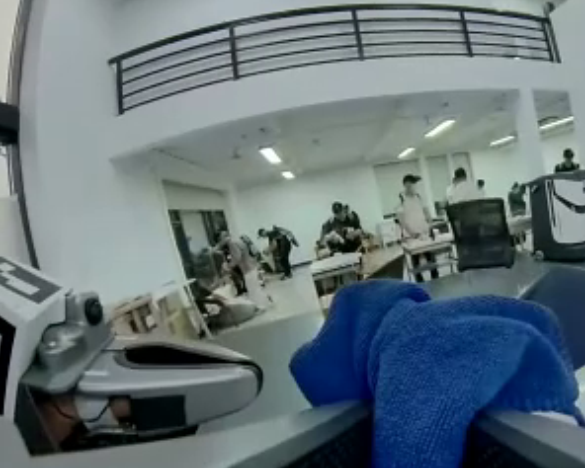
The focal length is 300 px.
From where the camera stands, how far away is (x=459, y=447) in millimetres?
62

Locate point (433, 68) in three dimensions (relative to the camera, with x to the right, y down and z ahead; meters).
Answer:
(1.596, -2.165, 3.271)

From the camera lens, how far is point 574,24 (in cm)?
245.2

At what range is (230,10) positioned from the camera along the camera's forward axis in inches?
146.32

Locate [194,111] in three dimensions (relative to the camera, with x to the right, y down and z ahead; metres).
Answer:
(-1.204, -1.415, 3.666)

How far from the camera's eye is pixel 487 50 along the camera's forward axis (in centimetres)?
329.5

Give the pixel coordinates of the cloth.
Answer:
(469, 378)

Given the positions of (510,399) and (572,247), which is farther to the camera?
(572,247)

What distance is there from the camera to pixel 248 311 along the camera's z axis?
199.17 inches

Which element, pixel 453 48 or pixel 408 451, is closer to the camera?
pixel 408 451

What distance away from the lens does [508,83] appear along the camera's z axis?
3136mm

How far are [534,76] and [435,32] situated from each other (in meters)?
1.562

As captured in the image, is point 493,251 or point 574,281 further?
point 493,251

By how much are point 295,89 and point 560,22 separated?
12.931 ft

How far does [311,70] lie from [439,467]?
3.936 meters

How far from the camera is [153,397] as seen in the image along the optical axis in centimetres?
15.4

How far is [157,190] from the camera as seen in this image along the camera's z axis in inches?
189.04

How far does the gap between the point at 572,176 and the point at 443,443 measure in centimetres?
373.5
